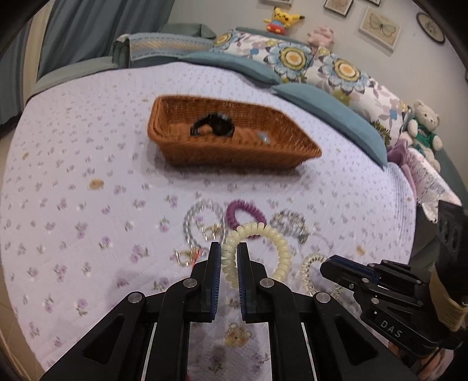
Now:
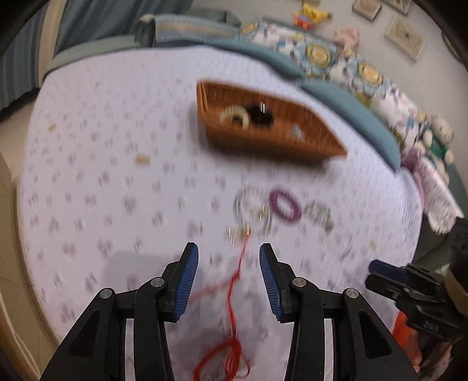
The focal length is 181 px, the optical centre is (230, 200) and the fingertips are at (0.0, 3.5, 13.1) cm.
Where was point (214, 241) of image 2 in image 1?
[160, 263]
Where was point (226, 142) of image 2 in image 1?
[181, 157]
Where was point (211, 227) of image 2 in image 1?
[158, 249]
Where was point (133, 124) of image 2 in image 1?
[94, 147]
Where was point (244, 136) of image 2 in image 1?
[200, 148]
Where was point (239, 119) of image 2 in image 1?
[197, 131]
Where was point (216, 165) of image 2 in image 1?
[170, 183]
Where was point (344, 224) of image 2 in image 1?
[323, 231]
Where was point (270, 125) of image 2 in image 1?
[231, 134]
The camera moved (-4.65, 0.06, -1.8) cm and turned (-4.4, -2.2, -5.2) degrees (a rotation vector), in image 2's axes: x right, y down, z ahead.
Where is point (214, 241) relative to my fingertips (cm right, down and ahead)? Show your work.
Match in image 1: (160, 263)
Lens distortion: too large to triangulate
Depth ≈ 17.1 cm
Right of the camera = (x − centre x) × depth ÷ focal length = (214 − 230) × 17.1 ÷ 181 = -1.5 cm
Down from the camera = (y − centre y) × depth ÷ focal length = (241 − 200) × 17.1 ÷ 181 = 3.9 cm
From the fingertips = (right, down, depth) − fingertips = (-1.5, 3.9, 17.1) − (0.0, 3.5, 13.1) = (-1.5, 0.4, 4.0) cm
Would closing now pinch that exact spot? no
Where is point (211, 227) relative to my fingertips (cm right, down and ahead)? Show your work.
Match in image 1: (158, 249)
Lens distortion: too large to triangulate
Depth ≈ 17.9 cm
Right of the camera = (x − centre x) × depth ÷ focal length = (211 − 230) × 17.9 ÷ 181 = -1.9 cm
Down from the camera = (y − centre y) × depth ÷ focal length = (227 − 200) × 17.9 ÷ 181 = 2.7 cm
From the fingertips = (right, down, depth) − fingertips = (-1.9, 2.7, 17.9) − (0.0, 3.5, 13.1) = (-1.9, -0.8, 4.8) cm
Would closing now pinch that exact spot? no
